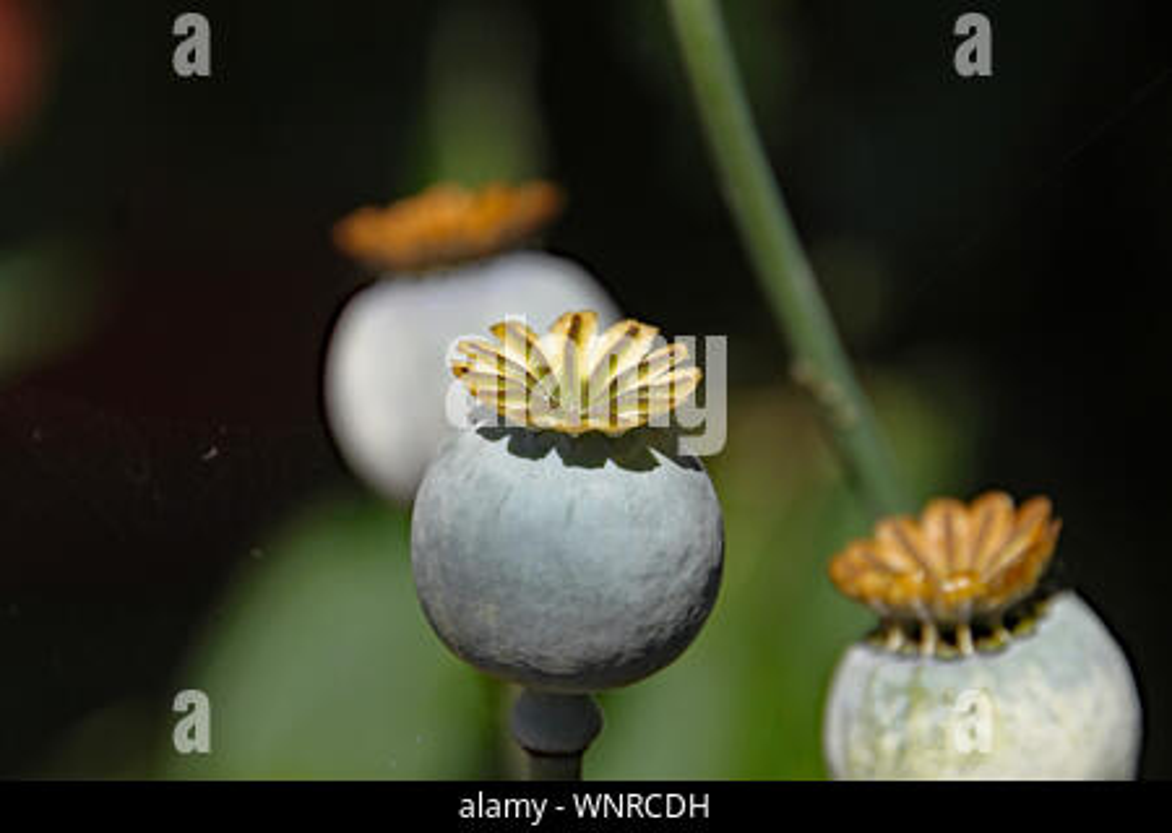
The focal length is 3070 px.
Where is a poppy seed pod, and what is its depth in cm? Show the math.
Location: (569, 511)
Edges: (558, 691), (579, 313)
Span in pixels = √((579 − 558)² + (691 − 313)²) = 379 px
True span ≈ 4.3 cm
Depth = focal length × true span / span in pixels = 3070 × 4.3 / 379 = 34.8 cm
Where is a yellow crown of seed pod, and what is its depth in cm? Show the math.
Location: (576, 373)
Edges: (451, 368), (699, 378)
Span in pixels = √((699 − 451)² + (378 − 368)²) = 248 px
True span ≈ 2.8 cm
Depth = focal length × true span / span in pixels = 3070 × 2.8 / 248 = 34.7 cm
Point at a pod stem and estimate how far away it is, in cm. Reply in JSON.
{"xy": [556, 732], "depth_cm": 35.6}
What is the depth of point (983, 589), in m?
0.409
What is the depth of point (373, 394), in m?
0.439
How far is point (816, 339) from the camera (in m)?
0.447
